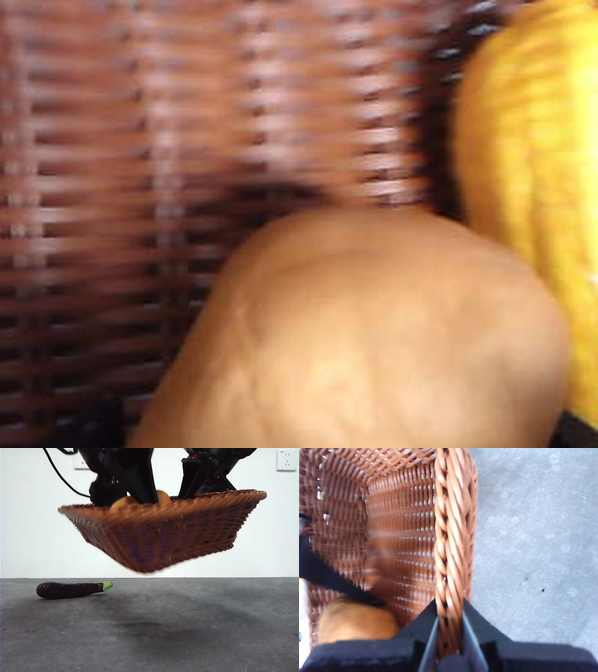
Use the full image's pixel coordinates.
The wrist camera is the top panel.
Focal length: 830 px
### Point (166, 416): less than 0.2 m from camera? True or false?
true

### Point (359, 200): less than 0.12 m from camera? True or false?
false

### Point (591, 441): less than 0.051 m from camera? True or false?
false

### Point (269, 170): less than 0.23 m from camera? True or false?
true

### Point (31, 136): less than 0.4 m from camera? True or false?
true

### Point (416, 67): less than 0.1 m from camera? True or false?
false

